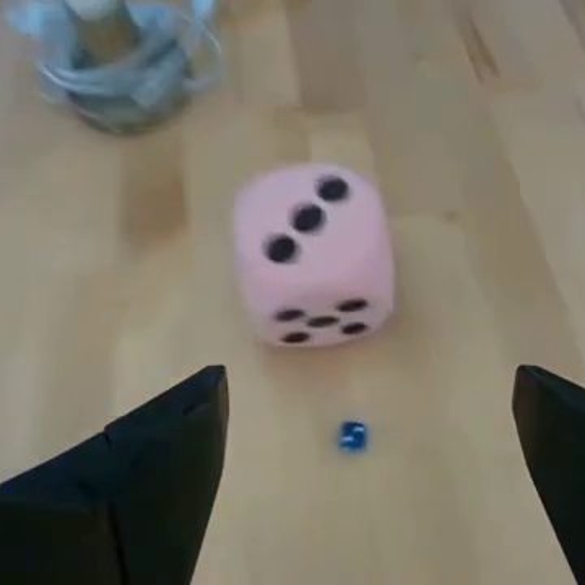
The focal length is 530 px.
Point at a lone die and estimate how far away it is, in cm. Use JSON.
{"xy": [312, 257], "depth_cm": 26.8}
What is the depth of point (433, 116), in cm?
41.2
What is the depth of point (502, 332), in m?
0.332
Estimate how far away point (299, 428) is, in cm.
30.9
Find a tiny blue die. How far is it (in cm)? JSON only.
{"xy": [351, 437], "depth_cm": 30.1}
